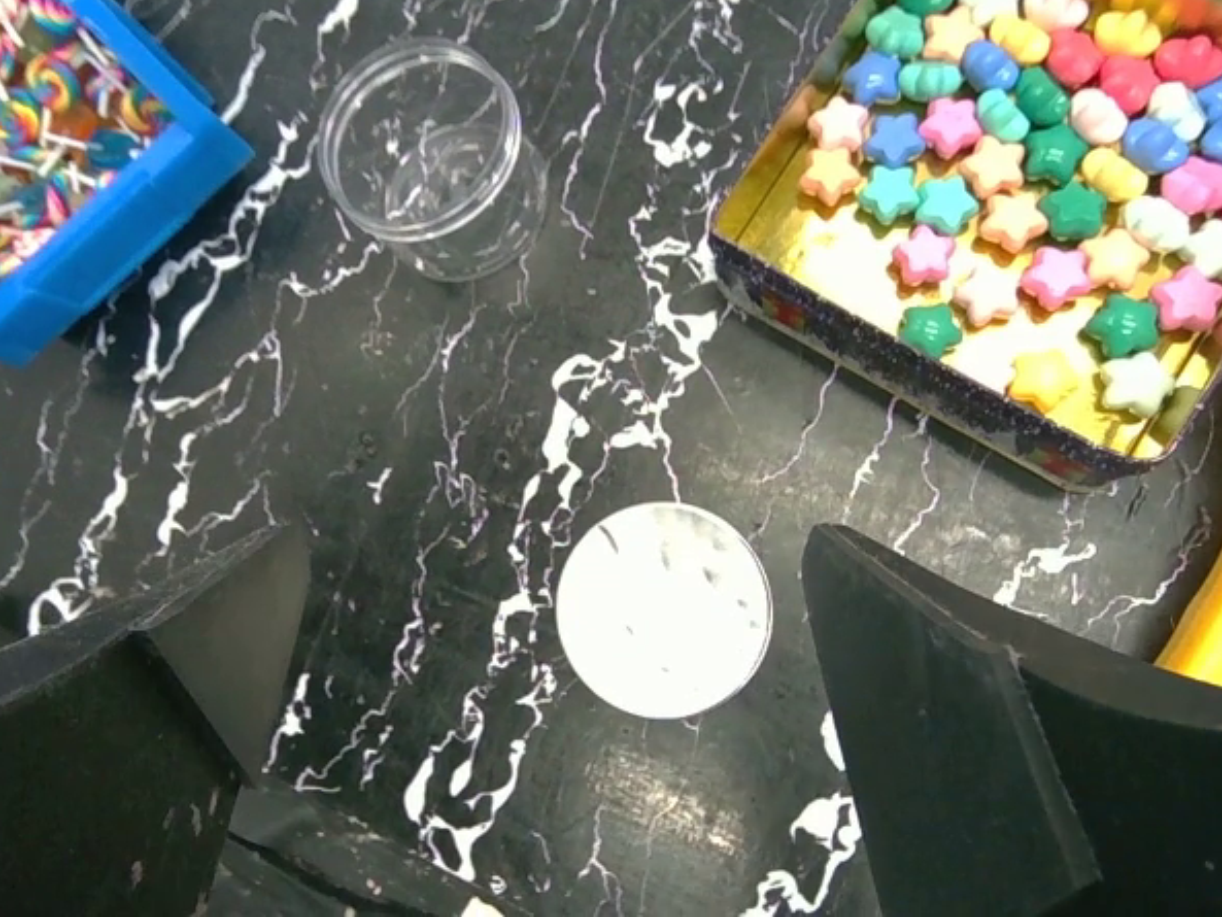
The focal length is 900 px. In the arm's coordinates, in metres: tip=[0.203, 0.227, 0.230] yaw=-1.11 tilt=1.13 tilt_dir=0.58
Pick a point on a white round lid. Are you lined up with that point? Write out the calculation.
White round lid: pixel (664, 608)
Going straight down, the gripper lands at: (685, 605)
Error right in the image ≈ -0.008 m
Error up in the image ≈ 0.000 m
Image right, in the arm's axes = (cos(yaw), sin(yaw)) = (cos(-1.11), sin(-1.11)) = (0.445, -0.896)
Image up, in the arm's axes = (-sin(yaw), cos(yaw)) = (0.896, 0.445)
Move = error right * image right + error up * image up = -0.008 * (0.445, -0.896) + 0.000 * (0.896, 0.445) = (-0.004, 0.007) m
New position = tip + move = (0.203, 0.227) + (-0.004, 0.007) = (0.199, 0.234) m
Length of the move = sqrt((-0.004)^2 + 0.007^2) = 0.008 m
Lined up (within 0.02 m)? 0.008 < 0.02, so yes
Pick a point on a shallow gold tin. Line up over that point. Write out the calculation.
Shallow gold tin: pixel (946, 386)
Going straight down, the gripper lands at: (685, 605)
Error right in the image ≈ 0.097 m
Error up in the image ≈ 0.071 m
Image right, in the arm's axes = (cos(yaw), sin(yaw)) = (cos(-1.11), sin(-1.11)) = (0.445, -0.896)
Image up, in the arm's axes = (-sin(yaw), cos(yaw)) = (0.896, 0.445)
Move = error right * image right + error up * image up = 0.097 * (0.445, -0.896) + 0.071 * (0.896, 0.445) = (0.107, -0.055) m
New position = tip + move = (0.203, 0.227) + (0.107, -0.055) = (0.310, 0.172) m
Length of the move = sqrt(0.107^2 + (-0.055)^2) = 0.120 m
Lined up to begin with (within 0.02 m)? 0.120 >= 0.02, so no
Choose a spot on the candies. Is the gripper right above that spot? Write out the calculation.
Candies: pixel (1049, 155)
Going straight down, the gripper lands at: (685, 605)
Error right in the image ≈ 0.147 m
Error up in the image ≈ 0.166 m
Image right, in the arm's axes = (cos(yaw), sin(yaw)) = (cos(-1.11), sin(-1.11)) = (0.445, -0.896)
Image up, in the arm's axes = (-sin(yaw), cos(yaw)) = (0.896, 0.445)
Move = error right * image right + error up * image up = 0.147 * (0.445, -0.896) + 0.166 * (0.896, 0.445) = (0.214, -0.058) m
New position = tip + move = (0.203, 0.227) + (0.214, -0.058) = (0.417, 0.169) m
Length of the move = sqrt(0.214^2 + (-0.058)^2) = 0.222 m
Lined up (within 0.02 m)? 0.222 >= 0.02, so no
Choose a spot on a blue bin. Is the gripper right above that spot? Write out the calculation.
Blue bin: pixel (104, 238)
Going straight down, the gripper lands at: (685, 605)
Error right in the image ≈ -0.248 m
Error up in the image ≈ 0.163 m
Image right, in the arm's axes = (cos(yaw), sin(yaw)) = (cos(-1.11), sin(-1.11)) = (0.445, -0.896)
Image up, in the arm's axes = (-sin(yaw), cos(yaw)) = (0.896, 0.445)
Move = error right * image right + error up * image up = -0.248 * (0.445, -0.896) + 0.163 * (0.896, 0.445) = (0.036, 0.295) m
New position = tip + move = (0.203, 0.227) + (0.036, 0.295) = (0.239, 0.522) m
Length of the move = sqrt(0.036^2 + 0.295^2) = 0.297 m
Lined up (within 0.02 m)? 0.297 >= 0.02, so no
